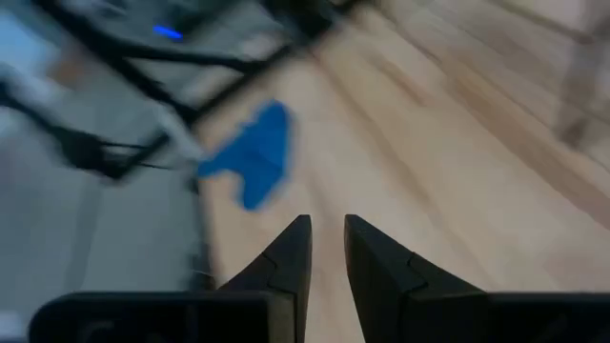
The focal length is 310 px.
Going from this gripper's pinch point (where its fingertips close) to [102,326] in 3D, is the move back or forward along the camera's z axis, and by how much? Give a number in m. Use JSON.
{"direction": "back", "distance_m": 0.074}

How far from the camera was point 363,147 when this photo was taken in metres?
0.488

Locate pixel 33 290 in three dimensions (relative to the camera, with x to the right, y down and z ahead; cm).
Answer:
(-189.0, 81.5, 215.8)

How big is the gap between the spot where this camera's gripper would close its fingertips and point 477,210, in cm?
32.1

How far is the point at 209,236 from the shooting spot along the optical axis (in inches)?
21.62

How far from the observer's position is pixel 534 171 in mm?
355

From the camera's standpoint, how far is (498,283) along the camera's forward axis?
319mm

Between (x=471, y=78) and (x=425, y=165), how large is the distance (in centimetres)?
15.7

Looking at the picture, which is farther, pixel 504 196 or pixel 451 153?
pixel 451 153

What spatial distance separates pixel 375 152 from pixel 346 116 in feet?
0.329

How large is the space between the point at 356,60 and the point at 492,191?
354 millimetres

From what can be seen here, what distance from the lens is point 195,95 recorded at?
2.637ft

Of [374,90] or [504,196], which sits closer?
[504,196]

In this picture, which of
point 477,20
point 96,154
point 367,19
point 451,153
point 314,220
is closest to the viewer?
point 451,153

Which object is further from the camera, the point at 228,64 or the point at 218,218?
the point at 228,64

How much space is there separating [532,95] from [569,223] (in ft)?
0.580

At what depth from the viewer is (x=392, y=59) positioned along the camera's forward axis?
55.4 cm

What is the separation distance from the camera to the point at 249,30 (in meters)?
0.873

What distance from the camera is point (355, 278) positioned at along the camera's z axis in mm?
90

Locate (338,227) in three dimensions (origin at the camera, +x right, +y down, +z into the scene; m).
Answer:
(0.050, 0.075, 0.438)

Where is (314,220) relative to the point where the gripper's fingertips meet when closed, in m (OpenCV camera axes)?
(0.005, 0.051, 0.354)

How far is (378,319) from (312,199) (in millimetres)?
412

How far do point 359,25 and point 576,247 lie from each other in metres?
0.539

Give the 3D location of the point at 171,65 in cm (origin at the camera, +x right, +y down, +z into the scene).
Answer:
(-29.0, -23.7, 67.6)

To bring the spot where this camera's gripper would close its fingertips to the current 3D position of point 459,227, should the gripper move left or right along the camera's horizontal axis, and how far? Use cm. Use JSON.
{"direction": "right", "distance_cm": 17.3}

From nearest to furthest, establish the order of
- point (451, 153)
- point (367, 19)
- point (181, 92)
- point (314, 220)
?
1. point (451, 153)
2. point (314, 220)
3. point (367, 19)
4. point (181, 92)

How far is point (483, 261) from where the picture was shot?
0.335 meters
